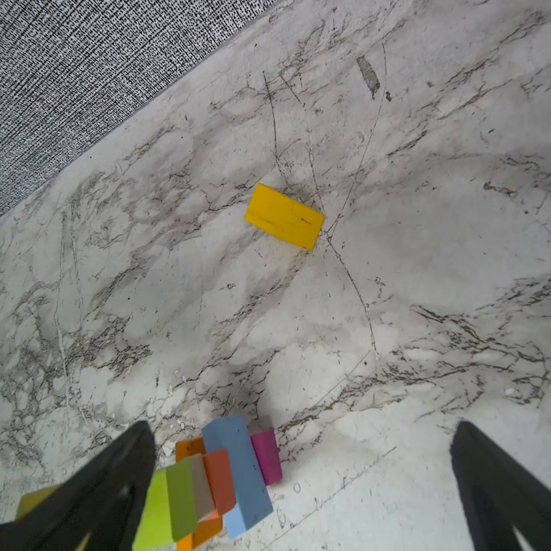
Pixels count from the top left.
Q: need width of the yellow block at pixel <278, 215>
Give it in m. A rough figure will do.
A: 0.03
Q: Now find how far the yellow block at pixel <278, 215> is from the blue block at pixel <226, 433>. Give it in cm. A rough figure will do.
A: 15
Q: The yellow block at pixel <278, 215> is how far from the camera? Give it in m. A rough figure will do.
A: 0.24
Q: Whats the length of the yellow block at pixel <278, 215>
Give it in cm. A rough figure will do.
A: 6
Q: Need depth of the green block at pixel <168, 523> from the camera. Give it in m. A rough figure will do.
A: 0.14
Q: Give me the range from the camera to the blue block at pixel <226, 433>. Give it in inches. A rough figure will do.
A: 8
